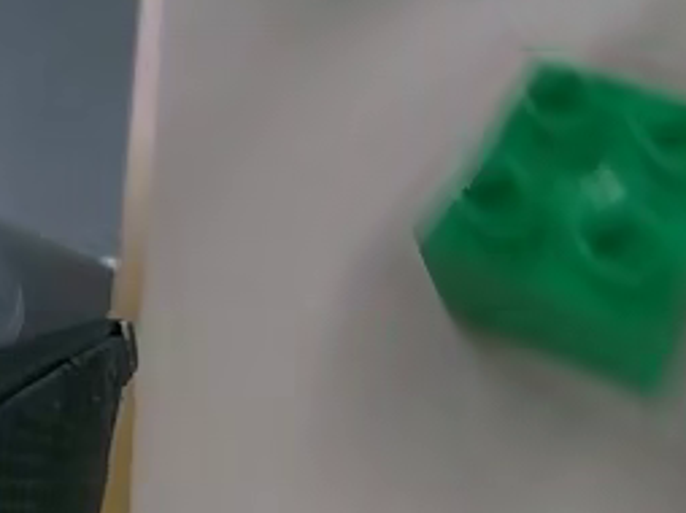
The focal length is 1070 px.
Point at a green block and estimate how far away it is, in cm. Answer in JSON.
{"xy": [584, 233], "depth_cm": 13.2}
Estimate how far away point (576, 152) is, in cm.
14.1
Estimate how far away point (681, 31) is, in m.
0.176
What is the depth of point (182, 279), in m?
0.169
